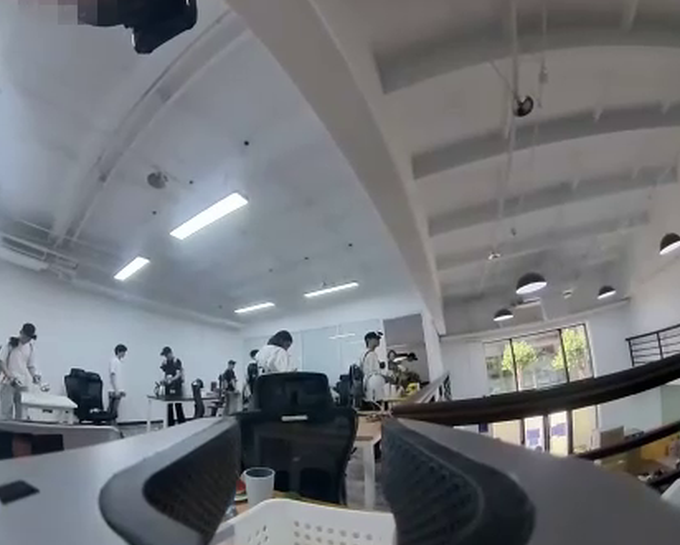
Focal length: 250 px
Query: Length of the straight line joining the spot at (114, 223) and the white cup at pixel (258, 484)? Report lengths in m.
Result: 4.95 m
Query: Along the viewing direction, how far away is the spot at (307, 321)? Report lengths in m.
Result: 6.11 m
Query: I want to know how far the white cup at pixel (258, 484) is from the camera. Report lengths in m.
Result: 0.48 m
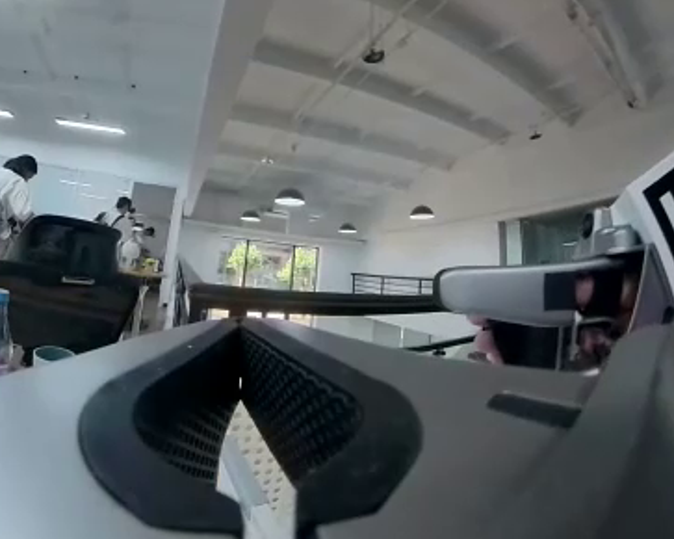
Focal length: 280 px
Query: Length of the straight line joining the spot at (260, 261) and the spot at (466, 259)? Report lengths in m.
Result: 4.41 m
Query: Along the viewing direction, how far away is the spot at (32, 342)? Report lengths in m.
Result: 0.49 m
Query: I want to know how far the spot at (51, 108) is from the camera. Report lengths in m.
Result: 2.88 m
